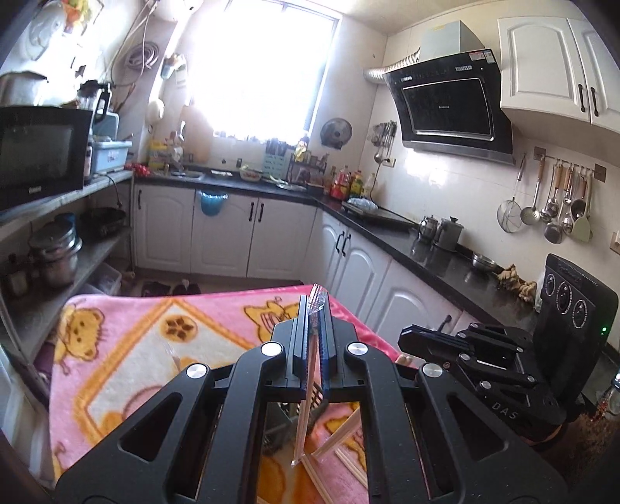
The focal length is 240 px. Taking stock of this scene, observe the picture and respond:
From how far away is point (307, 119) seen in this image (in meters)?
1.989

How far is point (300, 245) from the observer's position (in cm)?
171.0

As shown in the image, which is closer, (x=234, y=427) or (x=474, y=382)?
(x=234, y=427)

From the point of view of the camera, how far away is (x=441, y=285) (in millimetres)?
677

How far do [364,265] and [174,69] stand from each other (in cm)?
196.6

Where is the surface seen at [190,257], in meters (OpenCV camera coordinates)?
(-0.804, 0.067, 1.474)

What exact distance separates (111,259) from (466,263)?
204.2 cm

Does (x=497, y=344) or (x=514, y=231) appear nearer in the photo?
(x=497, y=344)

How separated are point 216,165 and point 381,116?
5.041 ft

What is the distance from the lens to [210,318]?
1.762 feet

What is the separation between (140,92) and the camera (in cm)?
109.4

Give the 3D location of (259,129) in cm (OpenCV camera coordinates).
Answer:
(-43.9, -102.6, 187.1)

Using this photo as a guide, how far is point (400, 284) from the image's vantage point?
879mm

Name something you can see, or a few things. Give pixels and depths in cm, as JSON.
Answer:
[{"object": "pink blanket", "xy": [128, 349], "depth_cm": 35.1}]

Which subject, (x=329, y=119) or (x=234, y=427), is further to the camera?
(x=329, y=119)

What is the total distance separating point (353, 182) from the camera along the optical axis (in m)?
1.940

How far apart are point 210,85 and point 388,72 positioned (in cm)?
145.1

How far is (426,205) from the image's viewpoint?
4.704 feet
